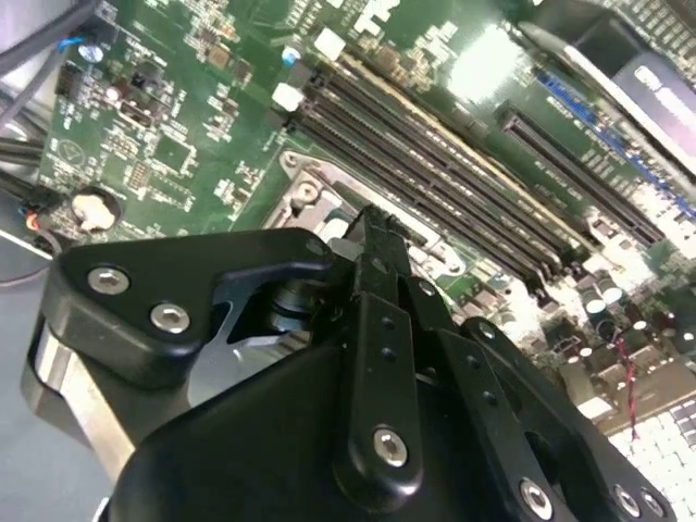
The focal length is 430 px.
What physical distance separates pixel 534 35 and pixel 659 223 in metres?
0.12

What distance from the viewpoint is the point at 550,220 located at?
0.19 metres

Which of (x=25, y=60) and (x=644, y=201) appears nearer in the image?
(x=25, y=60)

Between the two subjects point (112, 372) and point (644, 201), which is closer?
point (112, 372)

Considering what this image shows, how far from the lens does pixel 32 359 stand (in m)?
0.07

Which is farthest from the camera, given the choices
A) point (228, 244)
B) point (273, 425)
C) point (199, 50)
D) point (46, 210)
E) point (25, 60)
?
point (46, 210)

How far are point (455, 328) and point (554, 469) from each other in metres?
0.04

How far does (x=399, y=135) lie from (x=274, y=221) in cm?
6.9

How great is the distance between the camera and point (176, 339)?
67 mm

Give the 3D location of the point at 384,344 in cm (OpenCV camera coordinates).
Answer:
(0.8, 1.7, 8.4)

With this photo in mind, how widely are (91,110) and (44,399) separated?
149 millimetres

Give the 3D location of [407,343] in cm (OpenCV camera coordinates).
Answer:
(1.3, 1.7, 8.8)

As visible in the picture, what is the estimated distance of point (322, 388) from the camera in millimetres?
76

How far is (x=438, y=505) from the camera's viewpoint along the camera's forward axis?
0.06 m

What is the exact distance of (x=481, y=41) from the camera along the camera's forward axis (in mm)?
152

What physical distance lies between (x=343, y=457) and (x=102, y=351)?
1.59 inches

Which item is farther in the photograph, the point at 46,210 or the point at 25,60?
the point at 46,210

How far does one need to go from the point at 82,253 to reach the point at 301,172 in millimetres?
120

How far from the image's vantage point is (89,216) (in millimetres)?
209

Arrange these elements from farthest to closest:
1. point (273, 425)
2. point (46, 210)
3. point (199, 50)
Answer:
point (46, 210), point (199, 50), point (273, 425)

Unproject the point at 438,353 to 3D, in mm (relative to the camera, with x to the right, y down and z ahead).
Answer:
(20, 21, 94)

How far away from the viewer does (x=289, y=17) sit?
154mm

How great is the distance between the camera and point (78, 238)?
225mm
